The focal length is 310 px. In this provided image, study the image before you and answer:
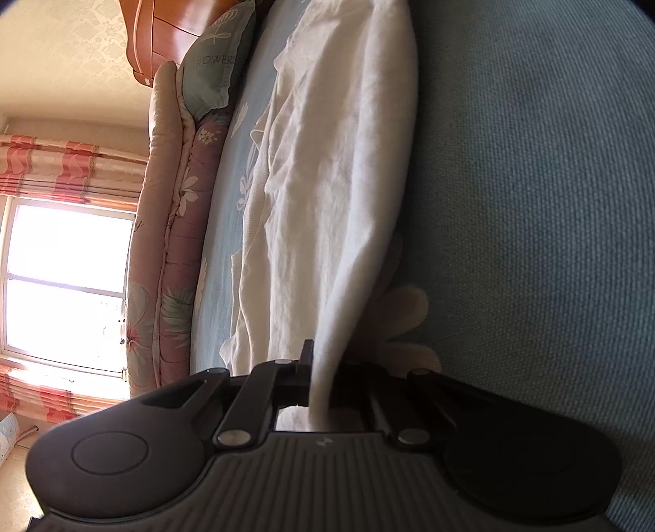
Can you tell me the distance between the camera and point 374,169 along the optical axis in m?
0.104

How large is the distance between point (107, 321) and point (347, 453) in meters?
2.700

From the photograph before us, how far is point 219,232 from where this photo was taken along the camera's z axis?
1.759 feet

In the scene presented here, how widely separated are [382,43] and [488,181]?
3.36 inches

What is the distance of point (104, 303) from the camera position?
2.026 meters

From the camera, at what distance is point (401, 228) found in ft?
0.373

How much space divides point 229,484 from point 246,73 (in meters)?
0.896

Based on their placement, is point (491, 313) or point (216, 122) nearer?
point (491, 313)

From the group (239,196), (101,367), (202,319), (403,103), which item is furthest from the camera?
(101,367)

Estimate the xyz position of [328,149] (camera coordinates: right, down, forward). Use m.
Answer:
(0.003, -0.077, 0.174)

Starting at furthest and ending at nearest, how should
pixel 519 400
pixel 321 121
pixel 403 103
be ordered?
pixel 321 121 → pixel 403 103 → pixel 519 400

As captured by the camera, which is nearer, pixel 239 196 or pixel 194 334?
pixel 239 196

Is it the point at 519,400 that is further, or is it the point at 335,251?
the point at 335,251

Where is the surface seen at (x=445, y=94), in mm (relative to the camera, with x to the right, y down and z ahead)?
(47, -70, 96)

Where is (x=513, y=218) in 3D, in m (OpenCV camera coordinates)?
(0.052, -0.016, 0.071)

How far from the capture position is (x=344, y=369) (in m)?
0.105

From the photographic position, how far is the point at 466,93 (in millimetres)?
86

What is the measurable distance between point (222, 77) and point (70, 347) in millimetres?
2496

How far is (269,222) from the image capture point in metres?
0.246

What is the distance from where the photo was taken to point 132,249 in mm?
755

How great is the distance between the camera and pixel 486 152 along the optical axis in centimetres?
7.8

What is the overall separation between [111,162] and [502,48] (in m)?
2.574

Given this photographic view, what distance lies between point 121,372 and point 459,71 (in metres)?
2.813
